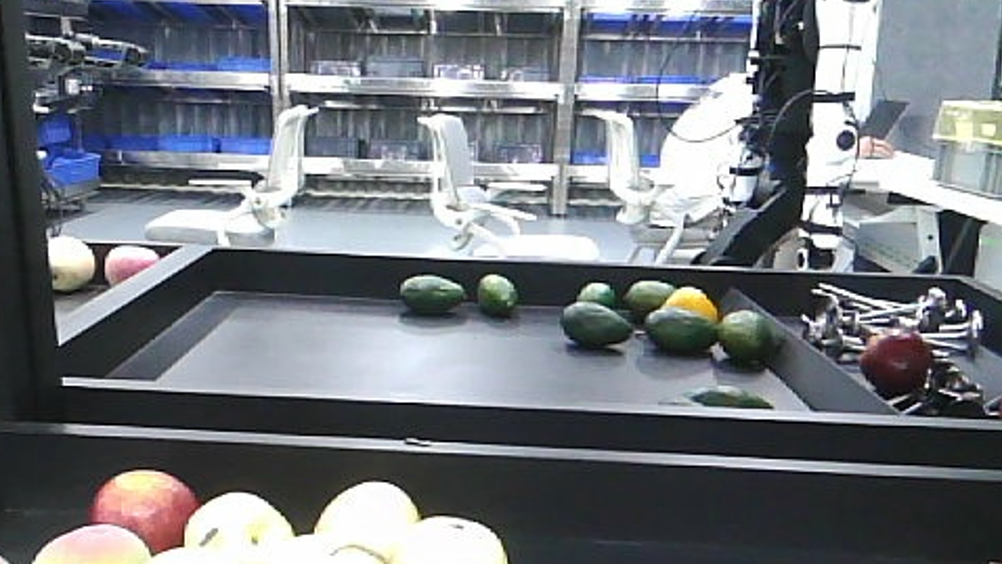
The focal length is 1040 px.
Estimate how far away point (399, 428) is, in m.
0.94
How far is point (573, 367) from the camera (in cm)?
129.9
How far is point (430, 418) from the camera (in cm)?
93.1
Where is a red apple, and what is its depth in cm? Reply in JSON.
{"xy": [894, 361], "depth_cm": 120.1}
